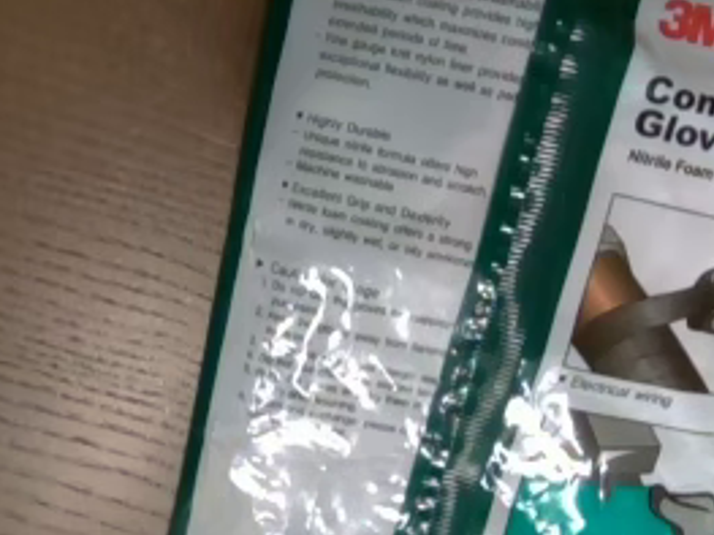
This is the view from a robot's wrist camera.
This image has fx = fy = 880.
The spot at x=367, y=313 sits 196mm from the camera.
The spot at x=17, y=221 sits 203mm from the camera.
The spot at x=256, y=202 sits 193mm from the camera.
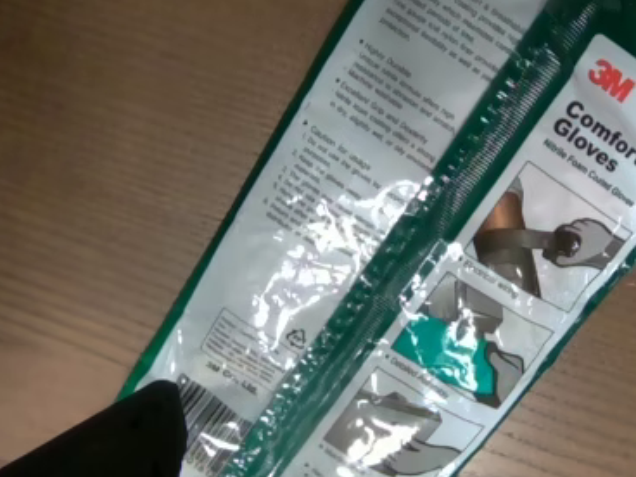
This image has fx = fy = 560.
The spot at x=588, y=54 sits 165mm from the camera.
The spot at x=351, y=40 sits 183mm from the camera.
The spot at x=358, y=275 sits 204mm from the camera.
